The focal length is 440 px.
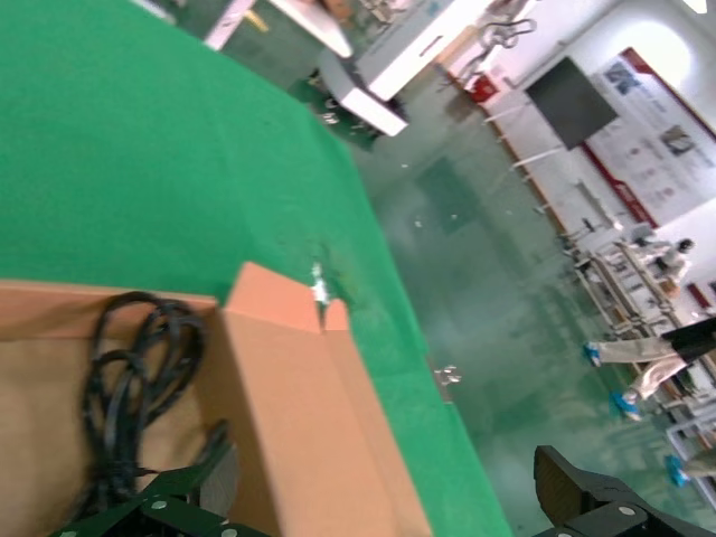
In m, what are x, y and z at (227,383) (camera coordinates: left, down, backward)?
(0.098, 0.083, -0.324)

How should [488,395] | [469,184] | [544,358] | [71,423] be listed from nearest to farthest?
[71,423]
[488,395]
[544,358]
[469,184]

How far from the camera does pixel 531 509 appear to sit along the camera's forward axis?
2.30 meters

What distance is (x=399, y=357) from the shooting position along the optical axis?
59.5 centimetres

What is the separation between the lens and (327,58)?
2861mm

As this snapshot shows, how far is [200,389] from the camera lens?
33.8 cm

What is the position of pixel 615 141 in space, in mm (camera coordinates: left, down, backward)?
(-3494, -1778, -5940)

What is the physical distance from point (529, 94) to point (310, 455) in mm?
7001

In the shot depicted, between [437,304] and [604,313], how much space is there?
3995mm

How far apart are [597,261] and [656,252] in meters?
0.70

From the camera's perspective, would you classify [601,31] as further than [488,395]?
Yes

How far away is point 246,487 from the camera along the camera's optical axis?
300 mm

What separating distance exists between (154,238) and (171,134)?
0.525 feet

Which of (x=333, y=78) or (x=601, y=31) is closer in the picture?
(x=333, y=78)

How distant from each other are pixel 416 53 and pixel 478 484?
9.038ft

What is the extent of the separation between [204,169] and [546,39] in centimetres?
725.6

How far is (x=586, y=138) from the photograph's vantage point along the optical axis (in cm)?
586.6

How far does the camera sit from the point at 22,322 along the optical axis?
0.26m

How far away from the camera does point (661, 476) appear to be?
164.94 inches

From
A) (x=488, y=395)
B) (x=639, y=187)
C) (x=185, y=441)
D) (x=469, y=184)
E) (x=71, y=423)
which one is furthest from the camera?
(x=639, y=187)

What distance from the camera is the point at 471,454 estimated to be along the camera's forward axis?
23.43 inches

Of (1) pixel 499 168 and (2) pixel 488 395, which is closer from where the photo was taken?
(2) pixel 488 395

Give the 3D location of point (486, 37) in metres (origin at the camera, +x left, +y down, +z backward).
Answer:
(-0.785, -1.463, -2.717)
